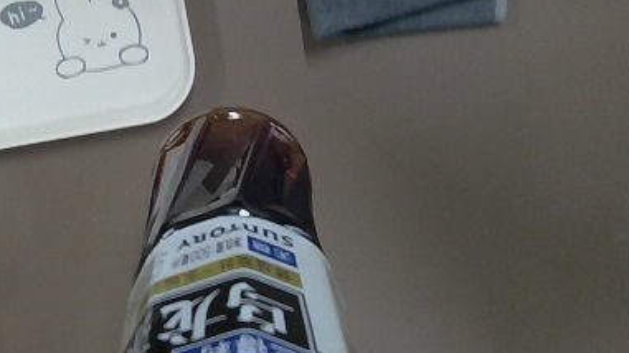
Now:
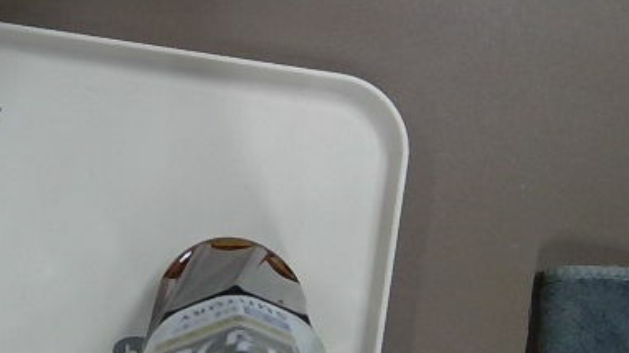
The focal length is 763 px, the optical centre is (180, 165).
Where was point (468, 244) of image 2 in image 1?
out of view
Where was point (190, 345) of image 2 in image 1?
moved
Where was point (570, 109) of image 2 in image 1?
out of view
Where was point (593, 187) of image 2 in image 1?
out of view
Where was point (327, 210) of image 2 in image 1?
out of view
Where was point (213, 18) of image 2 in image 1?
out of view
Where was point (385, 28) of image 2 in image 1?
out of view
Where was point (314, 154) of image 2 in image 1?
out of view
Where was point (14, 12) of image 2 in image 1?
out of view
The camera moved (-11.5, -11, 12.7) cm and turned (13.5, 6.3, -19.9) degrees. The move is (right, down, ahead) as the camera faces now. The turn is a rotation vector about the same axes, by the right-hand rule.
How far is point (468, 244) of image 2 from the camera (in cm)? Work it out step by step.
In image 1: out of view, so can't triangulate
Depth by eye ≈ 35.1 cm
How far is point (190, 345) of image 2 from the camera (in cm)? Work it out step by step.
In image 1: it moved, so can't triangulate
Depth by eye ≈ 20.7 cm
